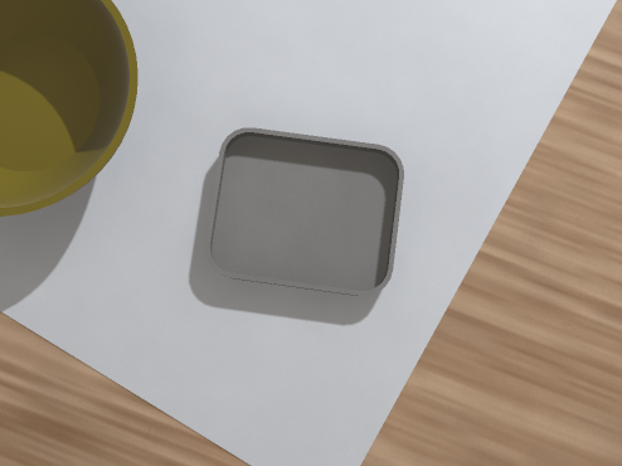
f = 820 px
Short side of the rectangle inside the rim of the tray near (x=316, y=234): 6 centimetres
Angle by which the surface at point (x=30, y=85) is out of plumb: 90°
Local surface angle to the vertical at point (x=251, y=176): 90°
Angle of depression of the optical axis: 85°
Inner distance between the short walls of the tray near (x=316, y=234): 7 centimetres
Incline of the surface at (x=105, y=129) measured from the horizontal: 53°
